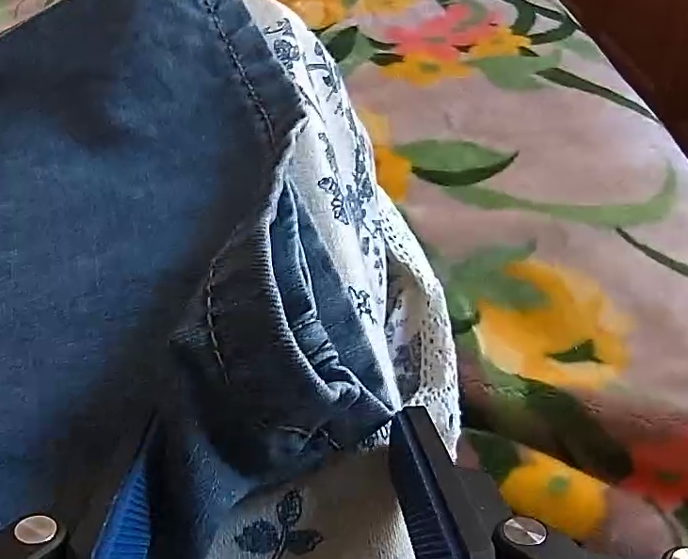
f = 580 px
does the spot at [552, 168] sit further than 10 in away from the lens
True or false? True
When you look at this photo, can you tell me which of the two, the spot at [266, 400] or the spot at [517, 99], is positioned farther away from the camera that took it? Of the spot at [266, 400] and the spot at [517, 99], the more remote from the camera is the spot at [517, 99].
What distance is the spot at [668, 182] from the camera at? From the lens, the spot at [668, 182] is about 19.1 in away.
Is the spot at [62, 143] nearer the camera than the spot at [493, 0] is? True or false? True
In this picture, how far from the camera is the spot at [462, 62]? The estimated depth of the spot at [462, 62] from the camera is 23.3 in.
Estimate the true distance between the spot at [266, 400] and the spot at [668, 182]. The distance of the spot at [266, 400] from the spot at [668, 182] is about 19.7 in.
